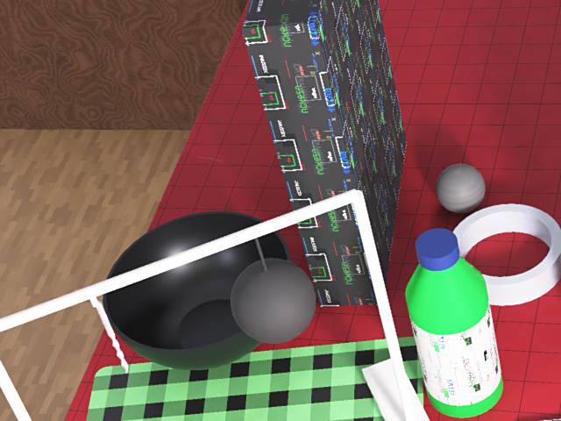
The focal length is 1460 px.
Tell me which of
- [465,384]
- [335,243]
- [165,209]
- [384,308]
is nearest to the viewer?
[384,308]

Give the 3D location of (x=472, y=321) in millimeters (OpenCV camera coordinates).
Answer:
(138, 80, 1047)

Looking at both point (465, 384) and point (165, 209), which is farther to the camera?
point (165, 209)

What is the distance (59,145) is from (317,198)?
1539 mm

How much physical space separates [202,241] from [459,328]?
29.8cm

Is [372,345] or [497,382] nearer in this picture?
[497,382]

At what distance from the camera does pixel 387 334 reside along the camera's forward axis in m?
1.017

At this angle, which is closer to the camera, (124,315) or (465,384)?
(465,384)

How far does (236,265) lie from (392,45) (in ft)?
1.111

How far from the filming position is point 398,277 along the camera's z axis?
1.236m

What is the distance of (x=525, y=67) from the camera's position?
4.604 feet

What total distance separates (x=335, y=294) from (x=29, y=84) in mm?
1481

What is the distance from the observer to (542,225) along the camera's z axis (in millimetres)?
1217

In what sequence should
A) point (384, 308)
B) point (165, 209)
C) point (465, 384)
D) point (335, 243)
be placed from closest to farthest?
point (384, 308)
point (465, 384)
point (335, 243)
point (165, 209)

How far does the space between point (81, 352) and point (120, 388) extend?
1.034 metres

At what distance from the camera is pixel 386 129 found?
1.263m

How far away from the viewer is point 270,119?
1091mm

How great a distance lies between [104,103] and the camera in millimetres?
2569

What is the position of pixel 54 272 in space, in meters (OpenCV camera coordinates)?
(-0.367, 0.100, 2.372)

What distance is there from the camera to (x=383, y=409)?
44.11 inches

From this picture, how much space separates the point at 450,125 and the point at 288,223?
0.473 meters

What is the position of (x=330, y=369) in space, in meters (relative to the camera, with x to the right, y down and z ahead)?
(0.041, 0.128, 1.176)

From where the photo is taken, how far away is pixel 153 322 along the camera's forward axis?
1.240m
